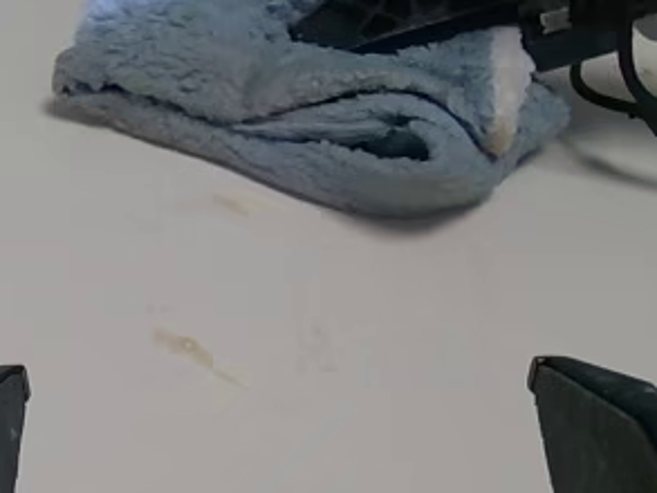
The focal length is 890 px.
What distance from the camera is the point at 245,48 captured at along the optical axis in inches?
11.75

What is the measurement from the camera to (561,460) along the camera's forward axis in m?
0.115

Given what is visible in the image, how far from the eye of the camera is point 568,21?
310mm

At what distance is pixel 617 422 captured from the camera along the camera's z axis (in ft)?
0.335

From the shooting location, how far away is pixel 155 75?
295 millimetres

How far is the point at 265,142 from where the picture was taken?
29.6cm

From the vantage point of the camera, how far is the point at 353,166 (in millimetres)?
288

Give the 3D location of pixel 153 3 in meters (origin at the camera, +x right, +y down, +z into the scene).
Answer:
(-0.060, -0.082, 0.305)

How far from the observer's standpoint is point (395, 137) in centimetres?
28.7

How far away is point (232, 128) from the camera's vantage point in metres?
0.297
